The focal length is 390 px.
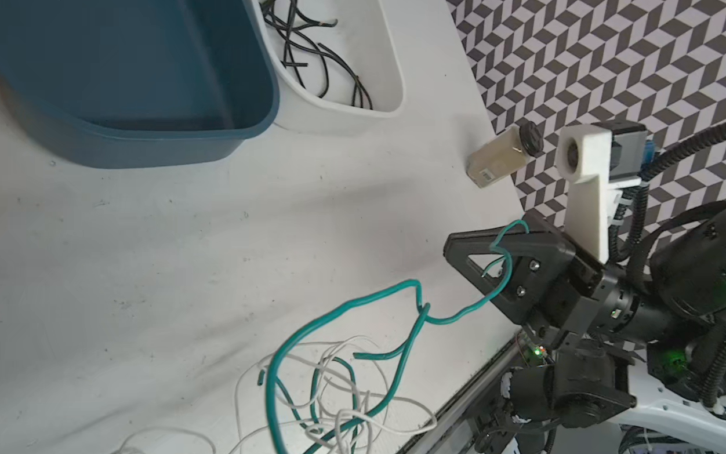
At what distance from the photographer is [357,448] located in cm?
34.4

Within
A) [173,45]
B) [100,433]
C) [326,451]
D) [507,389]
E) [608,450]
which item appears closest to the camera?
[100,433]

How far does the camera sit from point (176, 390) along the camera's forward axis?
0.920 ft

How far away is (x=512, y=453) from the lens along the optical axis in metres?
0.446

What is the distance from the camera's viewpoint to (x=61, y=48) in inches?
12.82

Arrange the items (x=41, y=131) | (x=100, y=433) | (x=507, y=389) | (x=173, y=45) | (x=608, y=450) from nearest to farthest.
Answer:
(x=100, y=433) → (x=41, y=131) → (x=173, y=45) → (x=507, y=389) → (x=608, y=450)

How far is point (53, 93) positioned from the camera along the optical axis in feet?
1.017

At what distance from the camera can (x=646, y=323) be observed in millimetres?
257

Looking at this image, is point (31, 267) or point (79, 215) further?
point (79, 215)

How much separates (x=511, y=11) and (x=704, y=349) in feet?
1.976

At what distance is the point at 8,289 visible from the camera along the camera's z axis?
254 mm

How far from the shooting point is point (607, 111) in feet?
1.978

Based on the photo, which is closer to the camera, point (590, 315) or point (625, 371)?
point (590, 315)

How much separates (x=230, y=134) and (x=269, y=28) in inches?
7.84

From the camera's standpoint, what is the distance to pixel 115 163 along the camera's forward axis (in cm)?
30.2

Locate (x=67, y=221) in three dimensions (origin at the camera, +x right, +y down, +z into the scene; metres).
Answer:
(-0.196, 0.001, 0.288)

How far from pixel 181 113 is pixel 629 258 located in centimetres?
36.7

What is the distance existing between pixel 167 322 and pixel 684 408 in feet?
1.513

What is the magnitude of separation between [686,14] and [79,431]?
30.25 inches

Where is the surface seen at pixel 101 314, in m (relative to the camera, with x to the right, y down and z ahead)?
(-0.173, 0.058, 0.275)

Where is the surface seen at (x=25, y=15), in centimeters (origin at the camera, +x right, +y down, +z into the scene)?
(-22.6, -12.8, 31.9)

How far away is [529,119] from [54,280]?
26.48 inches
